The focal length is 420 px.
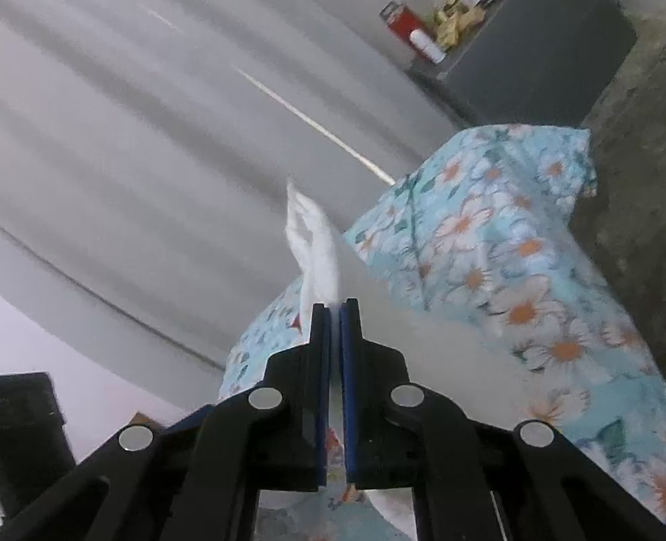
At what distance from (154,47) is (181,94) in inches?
6.61

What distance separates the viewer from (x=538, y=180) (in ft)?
1.64

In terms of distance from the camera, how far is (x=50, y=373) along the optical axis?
1298 mm

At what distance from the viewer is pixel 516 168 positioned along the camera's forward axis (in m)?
0.41

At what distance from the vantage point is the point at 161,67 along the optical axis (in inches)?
40.04

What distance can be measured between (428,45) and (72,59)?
1.07m

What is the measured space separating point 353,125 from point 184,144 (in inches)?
20.79

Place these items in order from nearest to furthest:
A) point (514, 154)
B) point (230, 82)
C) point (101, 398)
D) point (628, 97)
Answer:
point (514, 154), point (628, 97), point (230, 82), point (101, 398)

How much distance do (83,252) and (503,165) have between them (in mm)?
1455

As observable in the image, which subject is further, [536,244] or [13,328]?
[13,328]

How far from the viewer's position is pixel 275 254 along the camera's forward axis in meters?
1.43

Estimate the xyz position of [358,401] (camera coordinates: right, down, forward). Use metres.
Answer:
(0.005, 0.028, 0.086)

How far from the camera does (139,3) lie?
0.90 metres

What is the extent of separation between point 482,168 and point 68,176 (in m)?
1.34

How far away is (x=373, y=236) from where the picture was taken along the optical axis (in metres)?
0.52

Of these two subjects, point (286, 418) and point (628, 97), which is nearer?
point (286, 418)

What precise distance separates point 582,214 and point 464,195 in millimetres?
597

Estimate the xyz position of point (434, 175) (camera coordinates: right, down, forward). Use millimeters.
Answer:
(127, -117, 501)

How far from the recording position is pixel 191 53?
1.00 metres

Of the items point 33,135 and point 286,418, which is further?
point 33,135

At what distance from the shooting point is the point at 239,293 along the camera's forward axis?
4.922 ft

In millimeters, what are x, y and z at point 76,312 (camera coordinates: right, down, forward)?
(-947, 184, 1345)

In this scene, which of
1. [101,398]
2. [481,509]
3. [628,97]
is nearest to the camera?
[481,509]
